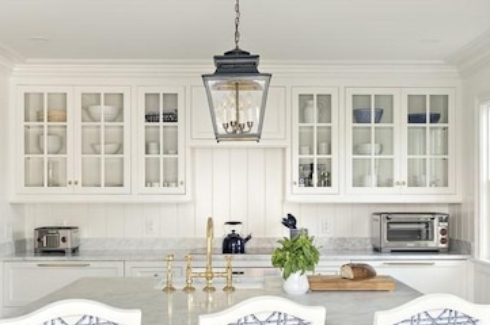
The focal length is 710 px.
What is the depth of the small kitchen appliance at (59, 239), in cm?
566.4
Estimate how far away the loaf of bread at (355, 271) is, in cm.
355.5
